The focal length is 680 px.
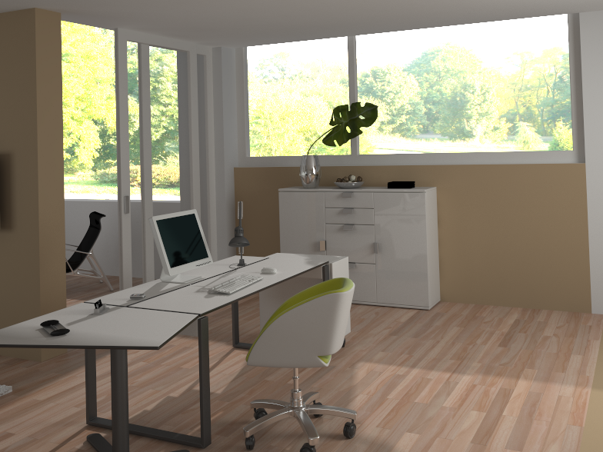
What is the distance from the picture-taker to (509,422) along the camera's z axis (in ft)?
12.8

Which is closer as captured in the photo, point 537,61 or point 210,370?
point 210,370

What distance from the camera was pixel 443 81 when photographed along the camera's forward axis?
6.44m

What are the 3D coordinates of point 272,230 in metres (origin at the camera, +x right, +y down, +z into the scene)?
(-0.31, 0.04, 7.37)

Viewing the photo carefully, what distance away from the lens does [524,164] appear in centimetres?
610

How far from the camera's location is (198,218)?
15.3 feet

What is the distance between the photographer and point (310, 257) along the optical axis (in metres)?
5.30

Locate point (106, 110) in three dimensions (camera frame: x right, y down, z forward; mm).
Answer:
(-4244, -2503, 14556)

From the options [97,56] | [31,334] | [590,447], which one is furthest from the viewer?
[97,56]

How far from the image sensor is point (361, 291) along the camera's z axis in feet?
21.6

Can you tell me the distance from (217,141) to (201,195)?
62 centimetres

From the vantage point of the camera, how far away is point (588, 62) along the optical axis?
574 centimetres

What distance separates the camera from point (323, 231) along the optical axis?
6684 mm

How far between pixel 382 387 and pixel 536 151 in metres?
2.87

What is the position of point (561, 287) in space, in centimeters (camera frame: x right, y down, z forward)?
(230, 53, 612)

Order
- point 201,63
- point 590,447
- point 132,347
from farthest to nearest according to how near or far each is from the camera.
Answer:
point 201,63 > point 590,447 > point 132,347

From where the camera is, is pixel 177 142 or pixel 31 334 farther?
pixel 177 142

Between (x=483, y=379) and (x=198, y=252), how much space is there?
6.63 feet

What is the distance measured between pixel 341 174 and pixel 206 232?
1.59 m

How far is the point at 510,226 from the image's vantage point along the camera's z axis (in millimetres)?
6242

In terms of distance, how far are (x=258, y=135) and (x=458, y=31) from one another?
2.45 meters

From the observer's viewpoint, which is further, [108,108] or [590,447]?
[108,108]

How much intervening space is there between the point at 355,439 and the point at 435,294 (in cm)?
294
